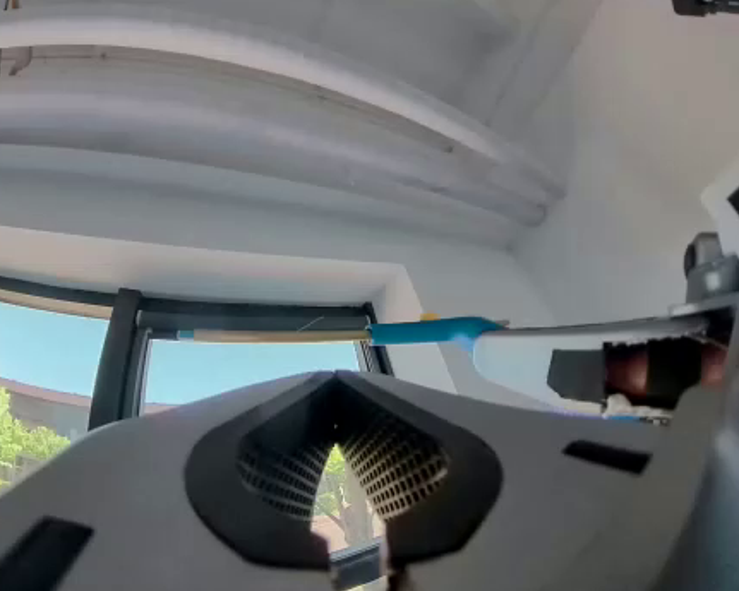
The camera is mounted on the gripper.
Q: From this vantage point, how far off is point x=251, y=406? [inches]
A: ~3.0 inches
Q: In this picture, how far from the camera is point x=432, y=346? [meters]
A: ~0.701 meters
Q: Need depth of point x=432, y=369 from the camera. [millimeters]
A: ~702 millimeters
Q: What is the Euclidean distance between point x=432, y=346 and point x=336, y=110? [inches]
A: ~27.1 inches
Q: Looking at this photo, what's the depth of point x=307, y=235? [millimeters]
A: ~699 millimeters
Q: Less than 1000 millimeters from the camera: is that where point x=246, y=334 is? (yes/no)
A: yes
